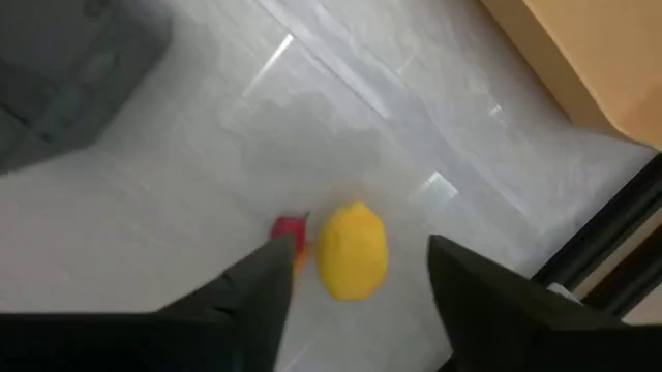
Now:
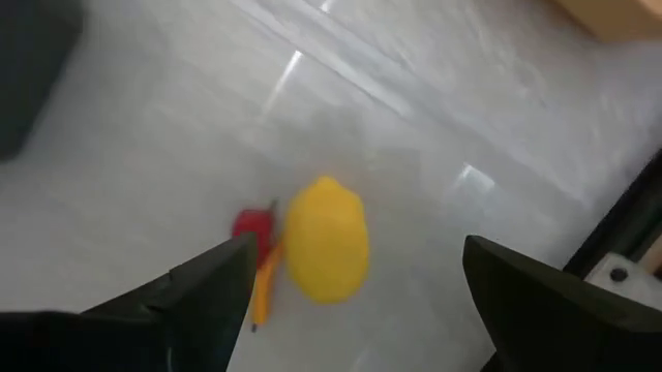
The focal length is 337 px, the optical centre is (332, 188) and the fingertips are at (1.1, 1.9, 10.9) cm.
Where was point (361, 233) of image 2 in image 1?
[383, 250]
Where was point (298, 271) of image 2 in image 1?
[328, 273]
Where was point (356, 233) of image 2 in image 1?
[379, 250]
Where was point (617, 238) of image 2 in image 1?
[562, 271]
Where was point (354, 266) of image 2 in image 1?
[373, 274]
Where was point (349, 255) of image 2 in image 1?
[371, 266]
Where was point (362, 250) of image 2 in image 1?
[382, 263]
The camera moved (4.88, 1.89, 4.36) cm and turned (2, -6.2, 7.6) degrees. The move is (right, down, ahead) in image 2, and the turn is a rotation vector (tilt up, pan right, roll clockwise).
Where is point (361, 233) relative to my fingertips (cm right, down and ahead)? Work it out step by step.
Match in image 1: (383, 250)
Lens distortion: small
Without the rotation = (383, 250) rotated by (-2, 6.2, -7.6) degrees = (430, 254)
Shift in x = 430 - 361 = 69 px
Pixels from centre = 430 - 332 = 98 px
Depth = (focal length * move right - pixels from centre * move ahead) / shift = (337 * 4.88 - 98 * 4.36) / 69 = (1644.56 - 427.28) / 69 = 1217.28 / 69 = 17.6 cm
Right of the camera = (x - centre x) * depth / focal length = (361 - 332) * 17.6 / 337 = 1.5 cm
Down from the camera = (y - centre y) * depth / focal length = (233 - 188) * 17.6 / 337 = 2.4 cm
Offset = (right, down, depth) - fingertips = (1.5, 2.4, 17.6) - (1.1, 1.9, 10.9) = (0.4, 0.5, 6.7) cm
Between the fingers? no
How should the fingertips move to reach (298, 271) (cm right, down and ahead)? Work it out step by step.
Match in image 1: (328, 273)
Lens distortion: small
Without the rotation = (328, 273) rotated by (-2, 6.2, -7.6) degrees = (377, 284)
Shift in x = 377 - 298 = 79 px
Pixels from centre = 377 - 332 = 45 px
Depth = (focal length * move right - pixels from centre * move ahead) / shift = (337 * 4.88 - 45 * 4.36) / 79 = (1644.56 - 196.2) / 79 = 1448.36 / 79 = 18.3 cm
Right of the camera = (x - centre x) * depth / focal length = (298 - 332) * 18.3 / 337 = -1.8 cm
Down from the camera = (y - centre y) * depth / focal length = (271 - 188) * 18.3 / 337 = 4.5 cm
Offset = (right, down, depth) - fingertips = (-1.8, 4.5, 18.3) - (1.1, 1.9, 10.9) = (-2.9, 2.6, 7.4) cm
Between the fingers? no
